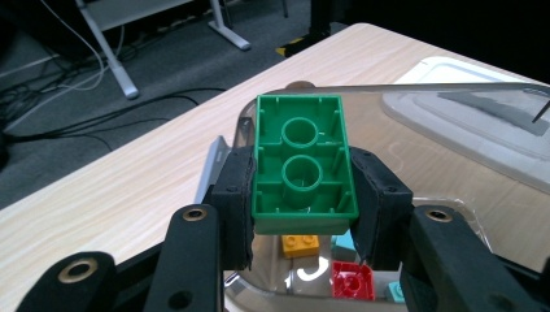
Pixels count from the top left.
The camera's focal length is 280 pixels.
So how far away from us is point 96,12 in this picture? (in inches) 60.1
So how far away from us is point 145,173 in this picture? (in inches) 14.0
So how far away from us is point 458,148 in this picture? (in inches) 9.7
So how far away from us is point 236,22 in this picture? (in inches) 81.7
